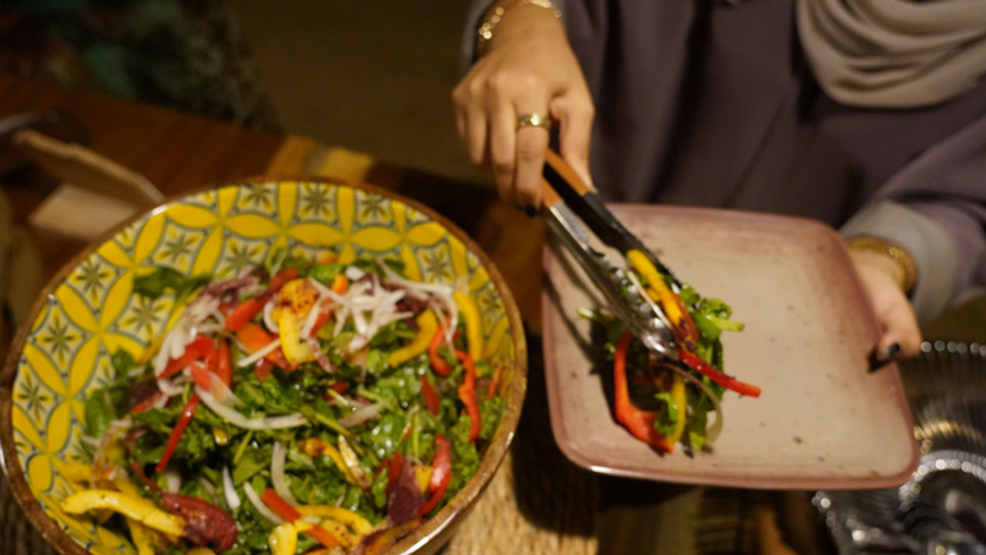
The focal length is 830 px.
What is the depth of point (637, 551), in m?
0.54
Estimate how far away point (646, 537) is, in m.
0.55
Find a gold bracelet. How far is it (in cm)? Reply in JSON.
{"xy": [499, 14], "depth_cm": 60.5}
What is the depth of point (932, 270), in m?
0.59
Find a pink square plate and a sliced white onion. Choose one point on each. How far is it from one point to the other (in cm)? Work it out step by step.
Pink square plate: at (766, 354), depth ≈ 51.3 cm
Sliced white onion: at (251, 420), depth ≈ 46.3 cm
Gap in the image plane ≈ 30.8 cm
Depth gap = 51.3 − 46.3 = 5.0 cm
Distance = √(gap in the image plane² + depth gap²) = √(30.8² + 5.0²) = 31.2 cm
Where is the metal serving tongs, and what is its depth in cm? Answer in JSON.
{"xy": [606, 273], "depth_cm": 47.5}
